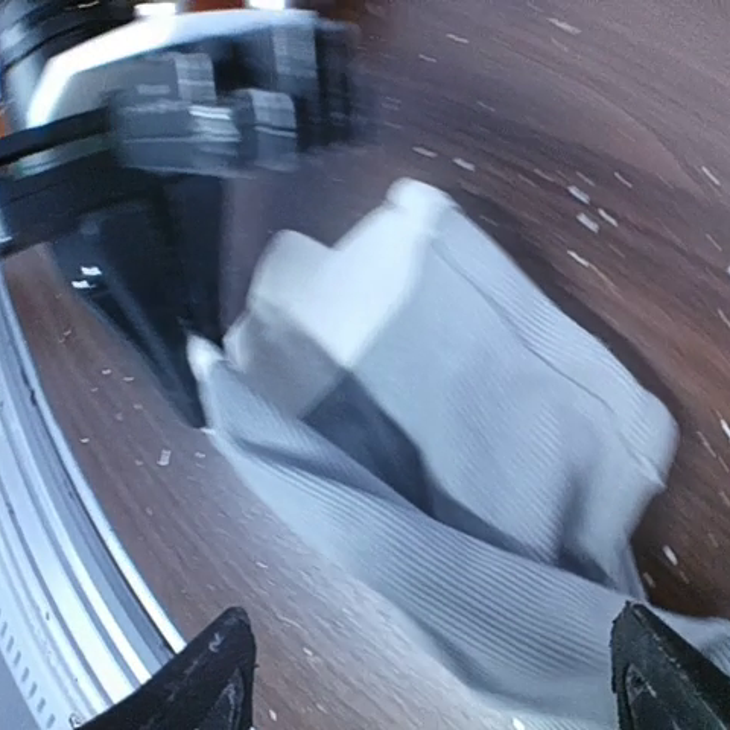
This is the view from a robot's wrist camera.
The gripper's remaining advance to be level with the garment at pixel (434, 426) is 80 millimeters.
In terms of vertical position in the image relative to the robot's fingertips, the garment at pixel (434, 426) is further up.
